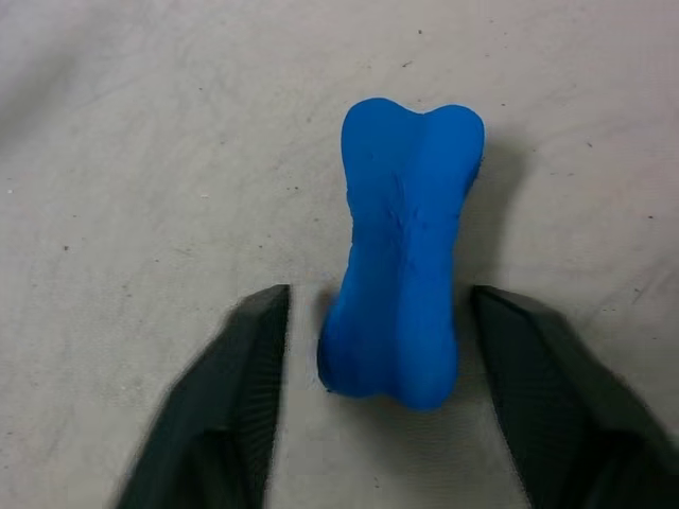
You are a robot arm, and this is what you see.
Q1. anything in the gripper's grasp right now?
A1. No, nothing held

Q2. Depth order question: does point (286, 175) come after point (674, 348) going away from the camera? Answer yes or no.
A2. yes

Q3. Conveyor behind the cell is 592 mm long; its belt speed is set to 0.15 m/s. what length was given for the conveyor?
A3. 592 mm

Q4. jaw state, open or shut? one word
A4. Open

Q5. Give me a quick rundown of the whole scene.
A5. A single blue, bone-shaped object sits on a pale, speckled surface. Two dark gripper fingers come in from the bottom of the frame, one on each side of its lower end. No other objects are visible on the surface.

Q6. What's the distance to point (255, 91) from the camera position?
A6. Around 0.145m.

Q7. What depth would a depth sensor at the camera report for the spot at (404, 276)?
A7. It's 0.091m away.

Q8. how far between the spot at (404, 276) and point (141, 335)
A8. My estimate is 0.086m.

